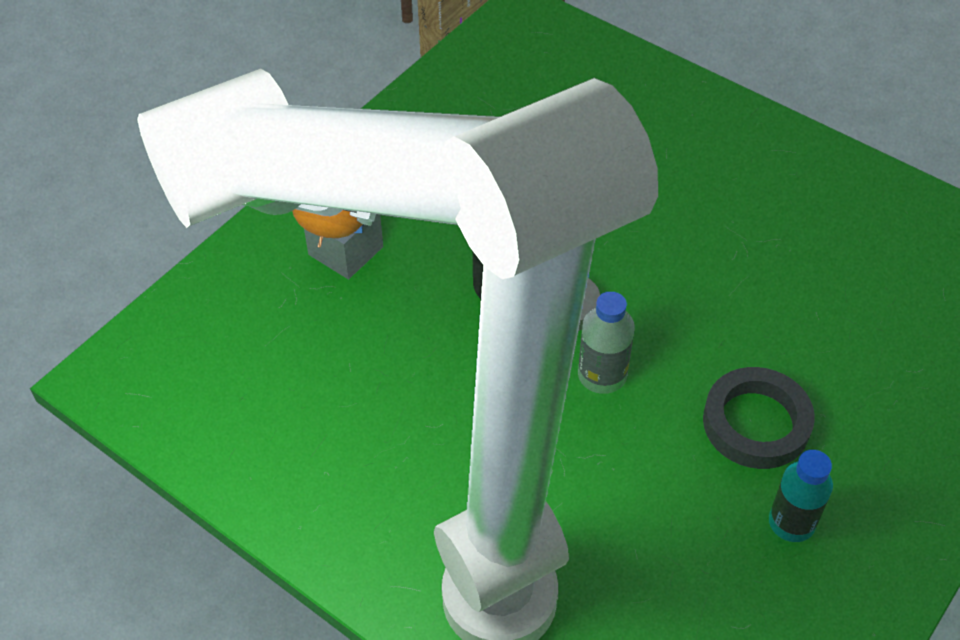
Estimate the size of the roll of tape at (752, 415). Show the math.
Physical span ≈ 11.1 cm
Endpoints: (706, 400), (810, 435)
Apparent span = sqrt((810 - 706)^2 + (435 - 400)^2) = 110 px
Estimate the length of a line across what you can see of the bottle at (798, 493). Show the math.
Physical span ≈ 4.5 cm
Endpoints: (779, 486), (825, 504)
Apparent span = sqrt((825 - 779)^2 + (504 - 486)^2) = 49 px
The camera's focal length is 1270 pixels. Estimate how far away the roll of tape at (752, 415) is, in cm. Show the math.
Depth = focal length * physical span / apparent span = 1270 * 11.1 / 110 = 128.2 cm
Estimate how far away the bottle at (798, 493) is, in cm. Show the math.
Depth = focal length * physical span / apparent span = 1270 * 4.5 / 49 = 116.6 cm
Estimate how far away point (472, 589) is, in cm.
109.3
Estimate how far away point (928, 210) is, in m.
1.522
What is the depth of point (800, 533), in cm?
123.9
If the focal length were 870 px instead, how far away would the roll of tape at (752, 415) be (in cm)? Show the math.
Depth = focal length * physical span / apparent span = 870 * 11.1 / 110 = 87.8 cm
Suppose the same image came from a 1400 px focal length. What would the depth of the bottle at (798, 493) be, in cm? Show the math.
Depth = focal length * physical span / apparent span = 1400 * 4.5 / 49 = 128.6 cm
